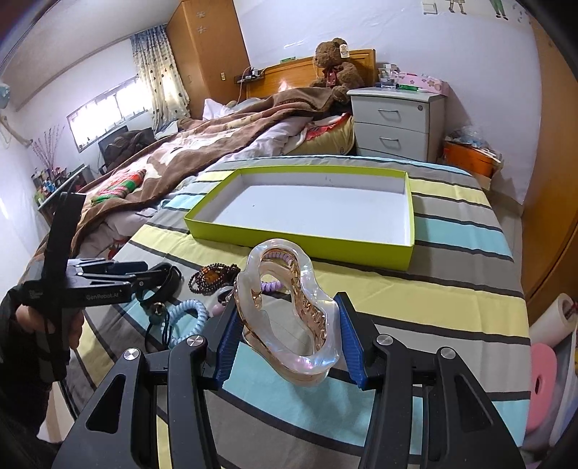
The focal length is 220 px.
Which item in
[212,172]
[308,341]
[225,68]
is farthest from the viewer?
[225,68]

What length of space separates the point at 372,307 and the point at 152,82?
301.3cm

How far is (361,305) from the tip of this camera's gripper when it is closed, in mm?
79

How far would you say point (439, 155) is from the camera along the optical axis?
0.906 m

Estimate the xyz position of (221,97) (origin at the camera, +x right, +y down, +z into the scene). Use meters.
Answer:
(-0.659, -1.456, 1.825)

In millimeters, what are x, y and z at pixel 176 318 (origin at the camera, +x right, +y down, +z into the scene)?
(-115, 79, 201)

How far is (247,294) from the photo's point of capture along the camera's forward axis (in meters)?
0.112

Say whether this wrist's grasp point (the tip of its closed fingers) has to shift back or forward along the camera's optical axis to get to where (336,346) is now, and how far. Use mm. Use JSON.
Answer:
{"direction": "back", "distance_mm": 36}

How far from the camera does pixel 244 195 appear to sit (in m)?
0.354

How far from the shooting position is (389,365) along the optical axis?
0.199 feet

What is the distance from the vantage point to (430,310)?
15.4 centimetres

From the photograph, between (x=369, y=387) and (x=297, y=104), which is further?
(x=297, y=104)

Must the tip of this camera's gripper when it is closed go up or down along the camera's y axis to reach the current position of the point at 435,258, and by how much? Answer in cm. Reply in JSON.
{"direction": "up", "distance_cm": 2.0}

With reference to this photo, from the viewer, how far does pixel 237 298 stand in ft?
0.355

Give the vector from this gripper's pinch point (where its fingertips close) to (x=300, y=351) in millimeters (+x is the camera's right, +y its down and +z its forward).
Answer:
(9, 49, 29)

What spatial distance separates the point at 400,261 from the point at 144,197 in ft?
2.481

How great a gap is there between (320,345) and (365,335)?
0.090 ft

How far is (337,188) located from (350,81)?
1028mm

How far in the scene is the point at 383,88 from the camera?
2.795ft

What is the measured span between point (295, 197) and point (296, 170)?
49 mm

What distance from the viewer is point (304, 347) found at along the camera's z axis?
0.524 feet

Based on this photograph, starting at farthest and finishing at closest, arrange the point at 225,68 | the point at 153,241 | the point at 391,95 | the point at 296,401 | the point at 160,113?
1. the point at 160,113
2. the point at 225,68
3. the point at 391,95
4. the point at 153,241
5. the point at 296,401

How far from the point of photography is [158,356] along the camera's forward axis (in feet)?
0.223

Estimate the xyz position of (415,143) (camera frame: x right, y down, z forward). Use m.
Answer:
(0.560, -0.434, 0.786)

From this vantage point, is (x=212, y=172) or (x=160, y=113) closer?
(x=212, y=172)

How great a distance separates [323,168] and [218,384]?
0.306 m
